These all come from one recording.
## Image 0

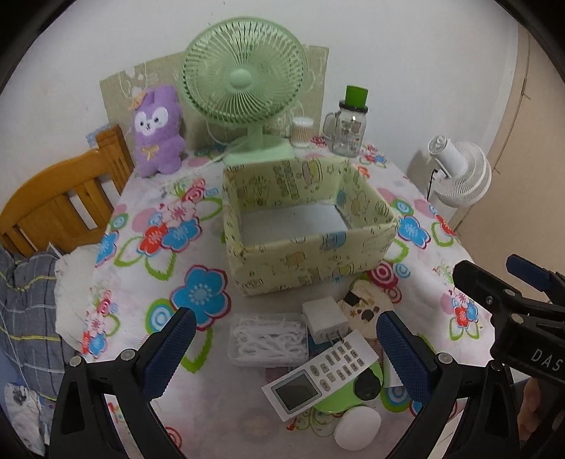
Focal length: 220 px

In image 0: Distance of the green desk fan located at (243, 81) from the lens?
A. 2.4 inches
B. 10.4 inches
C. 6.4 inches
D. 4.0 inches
B
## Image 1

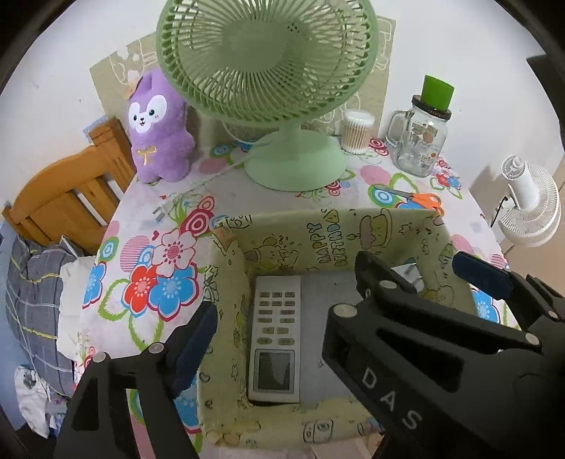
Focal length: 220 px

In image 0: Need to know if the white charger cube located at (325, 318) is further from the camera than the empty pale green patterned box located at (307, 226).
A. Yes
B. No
B
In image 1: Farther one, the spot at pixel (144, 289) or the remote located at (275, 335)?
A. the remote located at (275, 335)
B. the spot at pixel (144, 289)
B
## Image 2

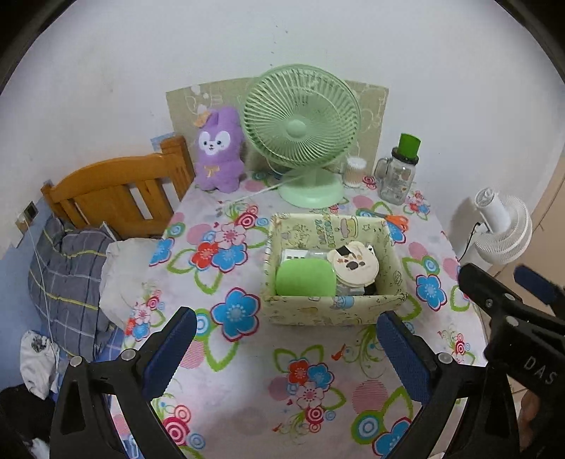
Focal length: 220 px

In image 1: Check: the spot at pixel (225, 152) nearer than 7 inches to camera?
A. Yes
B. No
B
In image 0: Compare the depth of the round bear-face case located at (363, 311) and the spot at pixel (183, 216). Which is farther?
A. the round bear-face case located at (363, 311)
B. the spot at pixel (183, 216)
B
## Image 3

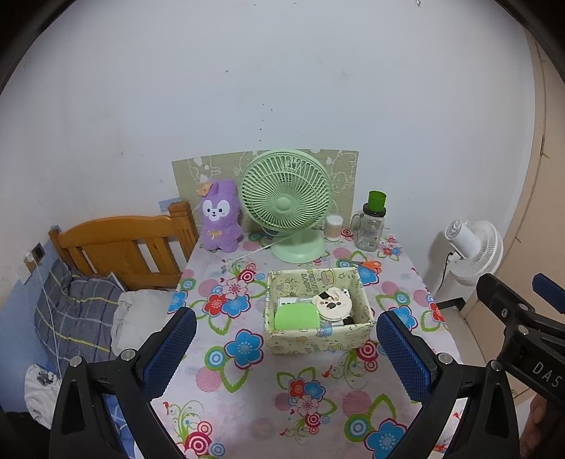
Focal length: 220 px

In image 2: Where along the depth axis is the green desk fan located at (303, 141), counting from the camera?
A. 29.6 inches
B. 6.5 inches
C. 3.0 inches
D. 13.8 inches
D
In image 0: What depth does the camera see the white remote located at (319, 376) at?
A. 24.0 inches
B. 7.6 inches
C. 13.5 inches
B
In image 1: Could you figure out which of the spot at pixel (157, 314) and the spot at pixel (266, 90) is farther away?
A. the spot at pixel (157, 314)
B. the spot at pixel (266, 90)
A
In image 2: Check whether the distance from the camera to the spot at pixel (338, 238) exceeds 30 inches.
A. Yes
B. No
B
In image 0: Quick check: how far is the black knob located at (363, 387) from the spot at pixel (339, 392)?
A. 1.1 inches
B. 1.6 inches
A
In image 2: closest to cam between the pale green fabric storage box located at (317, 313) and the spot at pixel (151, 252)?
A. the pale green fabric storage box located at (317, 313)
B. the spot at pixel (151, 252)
A
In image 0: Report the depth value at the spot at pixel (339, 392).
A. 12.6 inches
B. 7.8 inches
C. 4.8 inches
B
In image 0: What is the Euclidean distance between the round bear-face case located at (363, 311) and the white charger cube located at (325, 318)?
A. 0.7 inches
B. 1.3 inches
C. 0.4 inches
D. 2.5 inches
D
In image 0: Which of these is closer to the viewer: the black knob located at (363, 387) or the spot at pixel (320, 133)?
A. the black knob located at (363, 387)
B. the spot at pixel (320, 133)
A
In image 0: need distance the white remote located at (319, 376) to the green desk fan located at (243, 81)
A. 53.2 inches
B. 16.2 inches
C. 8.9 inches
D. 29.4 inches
B
